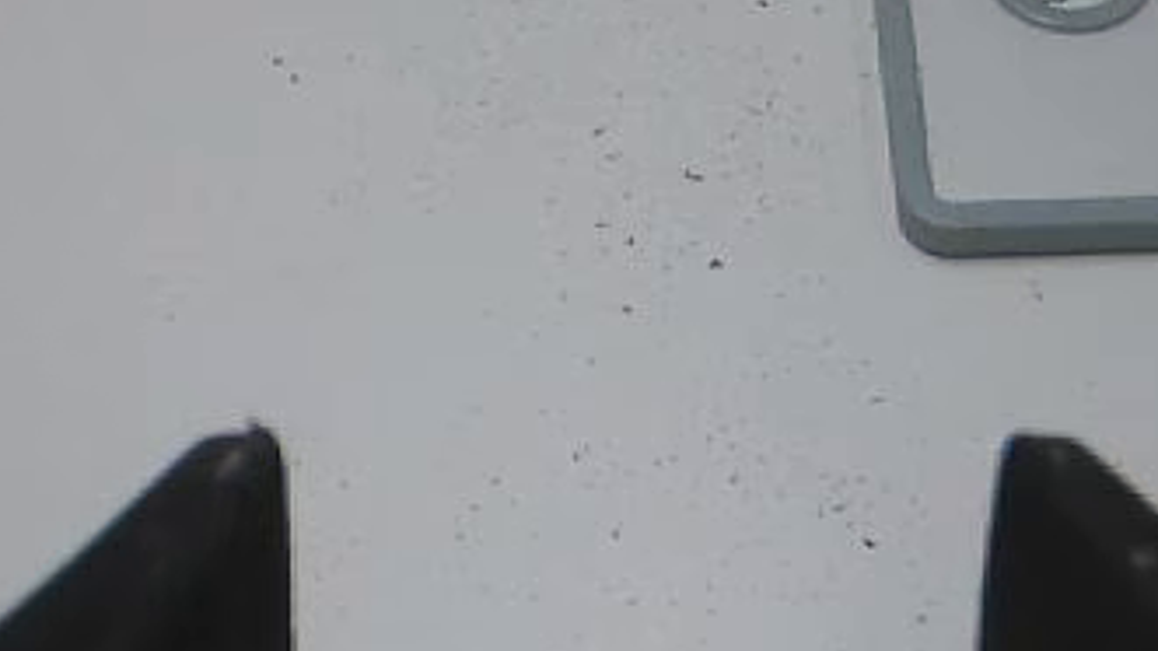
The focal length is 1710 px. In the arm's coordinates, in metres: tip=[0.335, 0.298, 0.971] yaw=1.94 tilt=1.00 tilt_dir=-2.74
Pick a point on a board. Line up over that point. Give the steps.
Board: at (925, 71)
Going straight down, the gripper lands: below the picture
Offset right in the picture ≈ 0.065 m
Offset up in the picture ≈ 0.215 m
Picture right, in the arm's axes = (cos(yaw), sin(yaw)) = (cos(1.94), sin(1.94)) = (-0.361, 0.933)
Picture up, in the arm's axes = (-sin(yaw), cos(yaw)) = (-0.933, -0.361)
Move = offset right × picture right + offset up × picture up = 0.065 × (-0.361, 0.933) + 0.215 × (-0.933, -0.361) = (-0.224, -0.017) m
Target = tip + move = (0.335, 0.298) + (-0.224, -0.017) = (0.111, 0.281) m
Length of the move = √((-0.224)² + (-0.017)²) = 0.225 m
Lined up before the move (within 0.02 m)? 0.225 ≥ 0.02, so no
